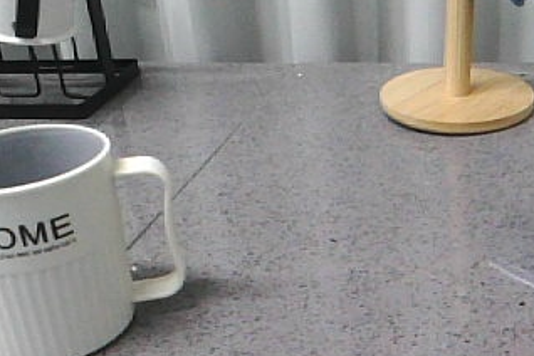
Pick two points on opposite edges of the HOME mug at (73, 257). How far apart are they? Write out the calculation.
Physical size ~ 11.5 cm
Endpoints: (26, 127), (105, 343)
Size in the image = sqrt((105 - 26)**2 + (343 - 127)**2) = 230 px
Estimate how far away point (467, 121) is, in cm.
62.8
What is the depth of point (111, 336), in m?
0.409
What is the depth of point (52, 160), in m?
0.419
